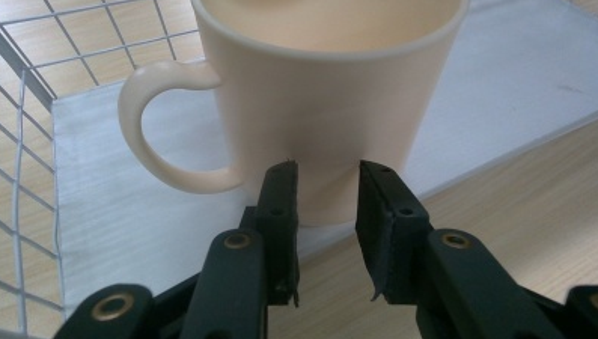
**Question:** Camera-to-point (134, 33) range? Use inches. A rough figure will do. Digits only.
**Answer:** 10

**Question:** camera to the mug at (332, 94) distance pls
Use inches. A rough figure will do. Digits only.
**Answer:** 3

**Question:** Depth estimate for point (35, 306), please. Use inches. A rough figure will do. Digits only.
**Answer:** 6

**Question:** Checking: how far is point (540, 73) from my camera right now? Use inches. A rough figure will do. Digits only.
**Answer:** 9

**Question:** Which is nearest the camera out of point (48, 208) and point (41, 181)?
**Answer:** point (48, 208)

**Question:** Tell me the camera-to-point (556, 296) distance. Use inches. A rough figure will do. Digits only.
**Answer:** 6

